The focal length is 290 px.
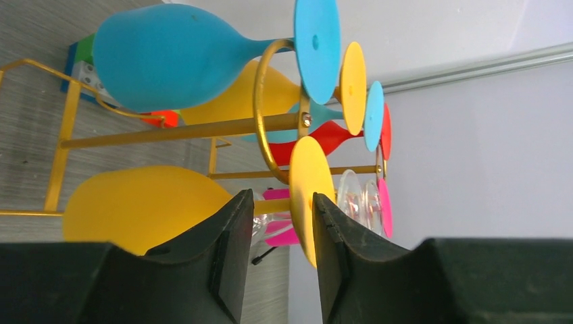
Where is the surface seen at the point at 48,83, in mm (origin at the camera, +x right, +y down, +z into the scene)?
(-284, -95, 344)

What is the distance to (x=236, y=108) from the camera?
266 mm

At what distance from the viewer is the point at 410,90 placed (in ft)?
2.706

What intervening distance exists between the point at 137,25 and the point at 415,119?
2.485ft

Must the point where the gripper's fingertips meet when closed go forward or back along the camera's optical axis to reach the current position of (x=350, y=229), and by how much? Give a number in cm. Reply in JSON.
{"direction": "back", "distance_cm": 5.6}

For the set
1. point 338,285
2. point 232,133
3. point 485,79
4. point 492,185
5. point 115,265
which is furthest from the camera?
point 485,79

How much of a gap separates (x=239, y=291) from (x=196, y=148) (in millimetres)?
473

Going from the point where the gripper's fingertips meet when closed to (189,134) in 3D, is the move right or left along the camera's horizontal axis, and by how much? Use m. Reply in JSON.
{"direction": "left", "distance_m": 0.070}

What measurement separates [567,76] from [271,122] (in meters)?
0.833

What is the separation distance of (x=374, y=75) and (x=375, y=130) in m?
0.532

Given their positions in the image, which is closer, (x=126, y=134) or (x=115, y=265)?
(x=115, y=265)

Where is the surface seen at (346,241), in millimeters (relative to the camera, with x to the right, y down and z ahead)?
(17, 22, 81)

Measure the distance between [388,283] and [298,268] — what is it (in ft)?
2.746

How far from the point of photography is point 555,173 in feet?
2.096

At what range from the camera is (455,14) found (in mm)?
575

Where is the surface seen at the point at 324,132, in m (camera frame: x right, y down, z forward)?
(0.054, -0.042, 0.409)

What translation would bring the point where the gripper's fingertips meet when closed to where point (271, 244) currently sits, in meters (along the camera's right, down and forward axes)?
(-0.018, 0.097, 0.266)

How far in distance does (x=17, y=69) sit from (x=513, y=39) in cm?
88.9

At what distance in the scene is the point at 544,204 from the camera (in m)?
0.636

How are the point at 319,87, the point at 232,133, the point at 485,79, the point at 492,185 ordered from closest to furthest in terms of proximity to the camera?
1. the point at 319,87
2. the point at 232,133
3. the point at 492,185
4. the point at 485,79

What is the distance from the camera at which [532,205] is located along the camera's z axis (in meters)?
0.644

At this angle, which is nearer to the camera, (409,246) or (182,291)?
(182,291)

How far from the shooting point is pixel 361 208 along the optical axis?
257mm

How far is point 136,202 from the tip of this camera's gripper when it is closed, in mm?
94

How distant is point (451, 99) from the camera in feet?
2.528

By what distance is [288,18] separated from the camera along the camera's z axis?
0.592 metres

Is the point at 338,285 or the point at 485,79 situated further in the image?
the point at 485,79
